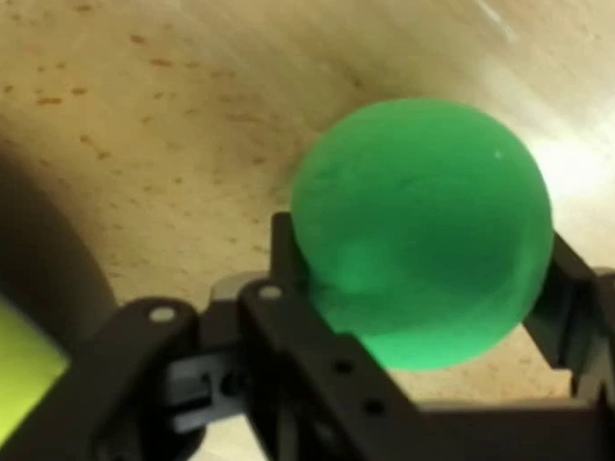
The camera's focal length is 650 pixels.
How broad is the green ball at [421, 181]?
5.2cm
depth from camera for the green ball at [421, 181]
13.0cm
